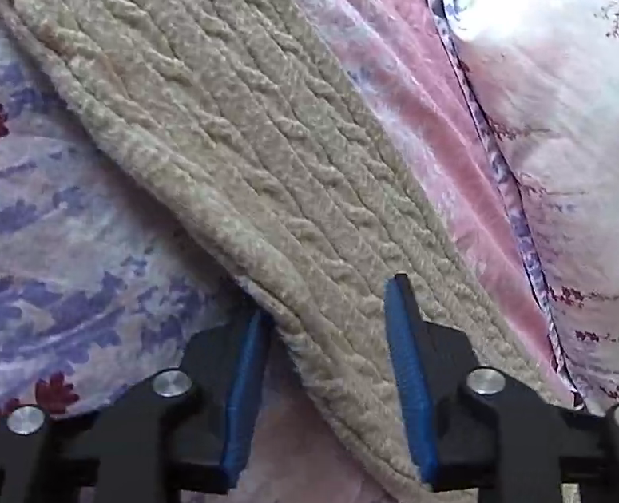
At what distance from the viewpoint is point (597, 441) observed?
0.070 meters

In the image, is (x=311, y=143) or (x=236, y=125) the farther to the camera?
(x=311, y=143)

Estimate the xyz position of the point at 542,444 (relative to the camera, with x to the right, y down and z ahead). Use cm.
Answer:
(3.5, 3.1, 6.6)

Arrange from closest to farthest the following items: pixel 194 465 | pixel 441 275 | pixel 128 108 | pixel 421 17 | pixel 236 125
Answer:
pixel 194 465 → pixel 128 108 → pixel 236 125 → pixel 441 275 → pixel 421 17

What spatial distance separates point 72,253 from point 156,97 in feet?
0.128

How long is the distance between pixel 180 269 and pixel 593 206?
0.224 metres

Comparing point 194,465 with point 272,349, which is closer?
point 194,465

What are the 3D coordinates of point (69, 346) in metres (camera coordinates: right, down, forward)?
(-0.048, 0.021, 0.089)

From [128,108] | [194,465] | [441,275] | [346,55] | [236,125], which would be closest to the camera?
[194,465]

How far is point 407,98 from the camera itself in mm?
201

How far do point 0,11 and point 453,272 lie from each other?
7.42 inches

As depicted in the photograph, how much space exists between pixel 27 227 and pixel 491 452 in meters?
0.092

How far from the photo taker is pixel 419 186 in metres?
0.185

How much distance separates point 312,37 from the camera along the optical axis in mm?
146

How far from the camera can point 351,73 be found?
174mm

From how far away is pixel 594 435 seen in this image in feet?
0.235

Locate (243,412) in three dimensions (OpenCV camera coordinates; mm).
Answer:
(-12, 29, 84)

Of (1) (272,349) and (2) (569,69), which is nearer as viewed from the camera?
(1) (272,349)

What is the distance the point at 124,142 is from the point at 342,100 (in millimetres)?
83

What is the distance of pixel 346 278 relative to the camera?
0.489 ft

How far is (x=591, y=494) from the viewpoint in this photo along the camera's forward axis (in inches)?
2.69

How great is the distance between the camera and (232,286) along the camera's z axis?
0.124 meters

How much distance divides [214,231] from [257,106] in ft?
0.131
